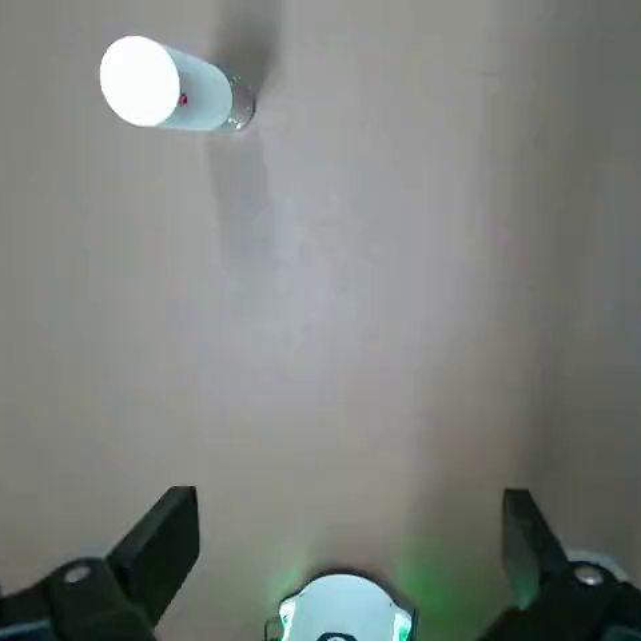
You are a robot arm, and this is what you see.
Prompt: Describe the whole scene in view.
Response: A white cylindrical container with a clear or shiny end and a small red mark stands on a plain greyish-beige surface. Two black gripper fingers reach in from the bottom corners, and a white device with glowing green lights sits between them at the bottom edge.

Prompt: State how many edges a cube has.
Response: A cube has twelve edges.

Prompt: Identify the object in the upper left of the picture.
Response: A white cylindrical container

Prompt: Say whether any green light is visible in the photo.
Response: Yes, there is green light.

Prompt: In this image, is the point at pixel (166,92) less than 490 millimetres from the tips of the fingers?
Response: Yes.

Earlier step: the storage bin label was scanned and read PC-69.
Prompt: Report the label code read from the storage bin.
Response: PC-69

